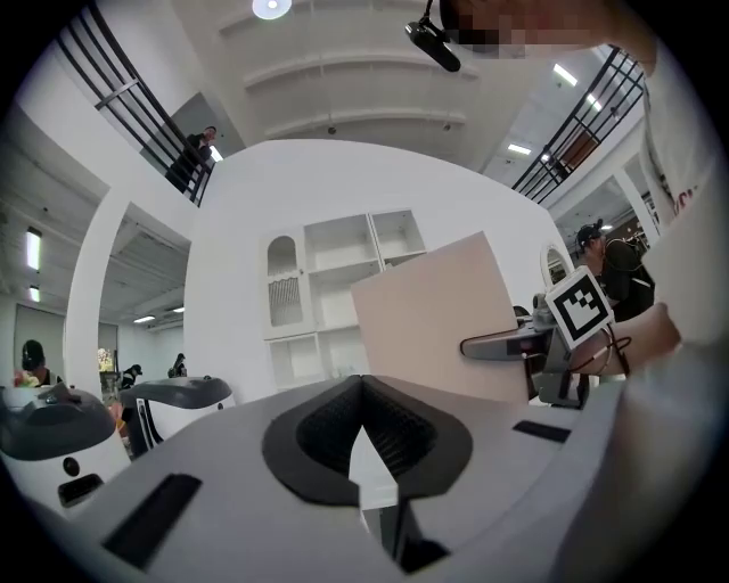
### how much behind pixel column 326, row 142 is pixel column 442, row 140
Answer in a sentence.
The depth of pixel column 442, row 140 exceeds that of pixel column 326, row 142 by 1.791 metres.

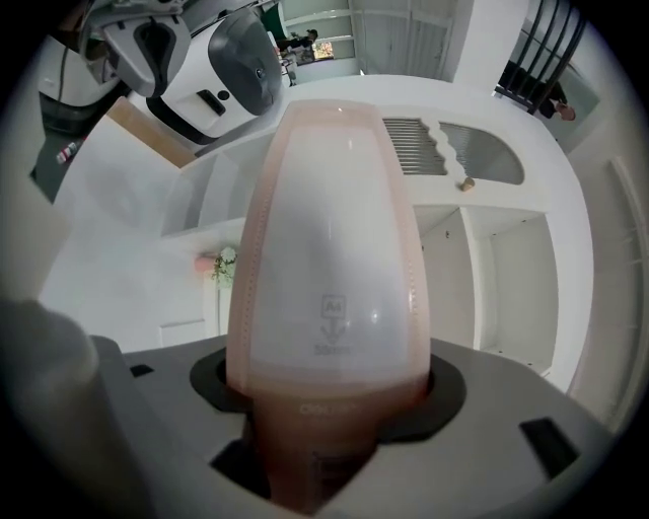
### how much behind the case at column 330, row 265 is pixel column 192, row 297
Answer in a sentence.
The depth of pixel column 192, row 297 exceeds that of the case at column 330, row 265 by 0.396 metres.

